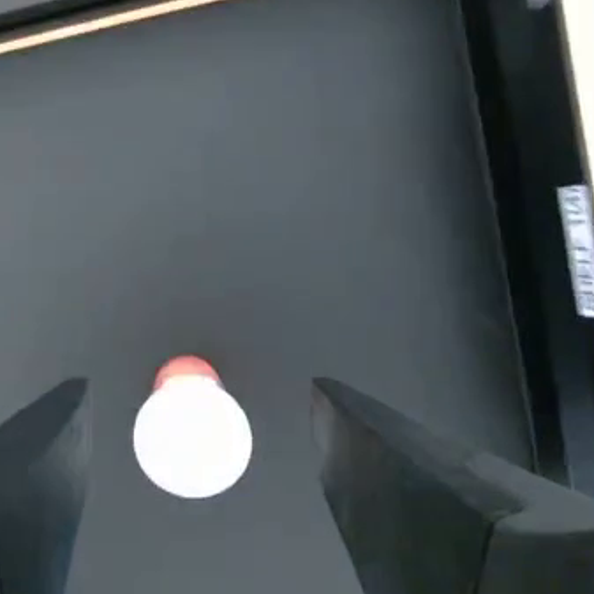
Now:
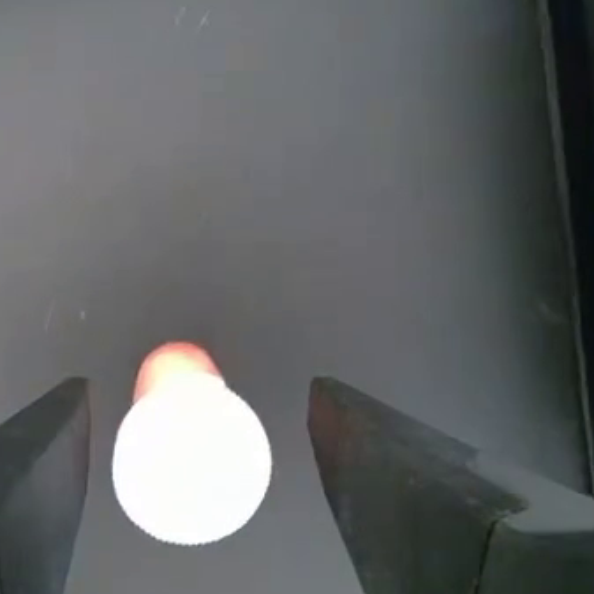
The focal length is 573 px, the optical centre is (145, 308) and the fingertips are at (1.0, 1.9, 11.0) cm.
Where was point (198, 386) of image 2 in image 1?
[196, 382]
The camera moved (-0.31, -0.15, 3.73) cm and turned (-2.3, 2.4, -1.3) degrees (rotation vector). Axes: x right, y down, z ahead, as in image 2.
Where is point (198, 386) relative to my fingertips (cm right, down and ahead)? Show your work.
In image 1: (196, 382)
Lens distortion: small
Without the rotation = (196, 382) rotated by (2.3, -2.4, 1.3) degrees = (170, 359)
Parallax in x = 170 - 198 = -28 px
Pixels from centre = 170 - 145 = 25 px
Depth = (focal length · move right - pixels from centre · move ahead) / parallax = (573 · (-0.31) - 25 · 3.73) / (-28) = (-177.63 - 93.25) / (-28) = -270.88 / (-28) = 9.7 cm
Right of the camera = (x - centre x) · depth / focal length = (198 - 145) · 9.7 / 573 = 0.9 cm
Down from the camera = (y - centre y) · depth / focal length = (386 - 308) · 9.7 / 573 = 1.3 cm
Offset = (right, down, depth) - fingertips = (0.9, 1.3, 9.7) - (1.0, 1.9, 11.0) = (-0.1, -0.6, -1.3) cm
Between the fingers? yes
